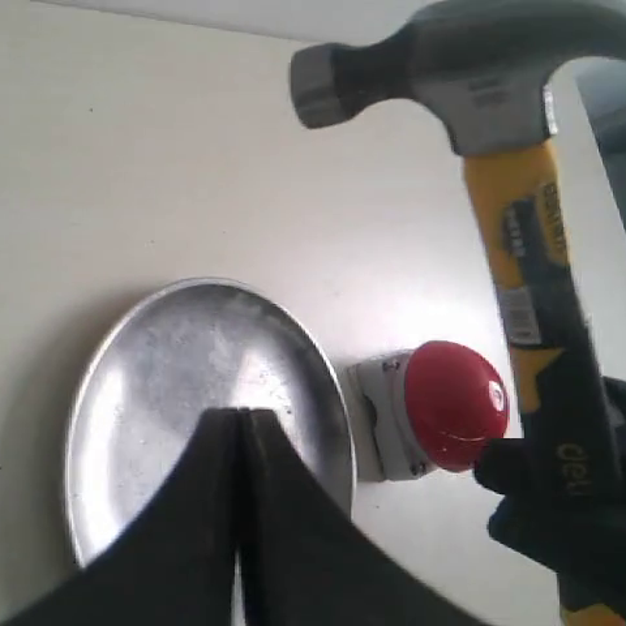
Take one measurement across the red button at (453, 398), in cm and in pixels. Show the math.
Real span ≈ 7.3 cm
Edge pixels: (415, 435), (490, 363)
Span in the image = sqrt((490 - 415)^2 + (435 - 363)^2) = 104 px
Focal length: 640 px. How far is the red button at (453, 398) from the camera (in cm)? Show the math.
Depth = focal length * real span / span in the image = 640 * 7.3 / 104 = 44.9 cm
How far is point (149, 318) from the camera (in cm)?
33.8
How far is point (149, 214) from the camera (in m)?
0.372
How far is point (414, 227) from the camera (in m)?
0.555
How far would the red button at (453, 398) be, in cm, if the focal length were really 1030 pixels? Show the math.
Depth = focal length * real span / span in the image = 1030 * 7.3 / 104 = 72.3 cm
